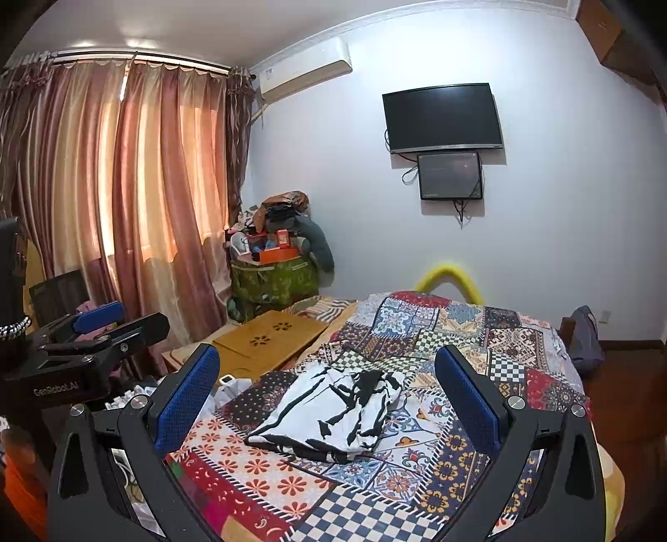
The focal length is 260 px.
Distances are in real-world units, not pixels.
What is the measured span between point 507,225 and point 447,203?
420 mm

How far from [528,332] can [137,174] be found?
2.191m

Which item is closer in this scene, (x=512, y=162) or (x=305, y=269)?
(x=512, y=162)

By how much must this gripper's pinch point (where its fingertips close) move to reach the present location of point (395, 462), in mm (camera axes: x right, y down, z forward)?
(100, 232, 166)

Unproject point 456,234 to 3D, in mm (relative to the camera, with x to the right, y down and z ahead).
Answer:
(821, -269, 1455)

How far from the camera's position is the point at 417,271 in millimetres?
1657

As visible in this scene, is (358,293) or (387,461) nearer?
(387,461)

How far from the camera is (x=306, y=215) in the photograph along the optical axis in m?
1.959

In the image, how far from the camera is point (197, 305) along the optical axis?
1.630 metres

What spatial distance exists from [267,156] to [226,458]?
2.244 metres

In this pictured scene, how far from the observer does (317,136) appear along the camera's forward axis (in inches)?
69.82

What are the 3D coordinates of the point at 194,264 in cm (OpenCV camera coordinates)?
(-92.8, -9.4, 165.4)

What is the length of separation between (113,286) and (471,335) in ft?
6.134

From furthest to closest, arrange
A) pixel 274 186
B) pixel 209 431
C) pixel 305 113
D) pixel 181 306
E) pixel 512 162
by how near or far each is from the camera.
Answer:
pixel 274 186, pixel 305 113, pixel 181 306, pixel 512 162, pixel 209 431

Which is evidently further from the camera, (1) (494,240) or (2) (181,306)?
(2) (181,306)

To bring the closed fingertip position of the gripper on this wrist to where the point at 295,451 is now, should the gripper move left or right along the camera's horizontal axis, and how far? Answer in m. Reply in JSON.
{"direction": "left", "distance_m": 0.049}

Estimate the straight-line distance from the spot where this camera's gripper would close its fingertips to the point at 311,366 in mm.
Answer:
490

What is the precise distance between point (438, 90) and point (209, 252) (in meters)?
1.963

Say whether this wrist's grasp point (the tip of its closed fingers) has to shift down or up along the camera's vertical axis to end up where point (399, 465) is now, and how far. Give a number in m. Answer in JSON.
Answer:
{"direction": "down", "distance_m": 0.233}

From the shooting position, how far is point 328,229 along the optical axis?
193.3 cm

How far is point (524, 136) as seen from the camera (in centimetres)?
102.8

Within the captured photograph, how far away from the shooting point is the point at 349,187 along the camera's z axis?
1.758m

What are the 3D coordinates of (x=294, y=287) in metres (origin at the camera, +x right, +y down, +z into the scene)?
(-0.219, 0.064, 1.792)

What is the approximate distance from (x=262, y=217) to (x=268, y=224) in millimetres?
95

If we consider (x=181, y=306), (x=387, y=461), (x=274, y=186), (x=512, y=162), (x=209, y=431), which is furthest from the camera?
(x=274, y=186)

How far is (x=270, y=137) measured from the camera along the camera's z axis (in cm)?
199.9

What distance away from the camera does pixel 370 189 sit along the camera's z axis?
66.25 inches
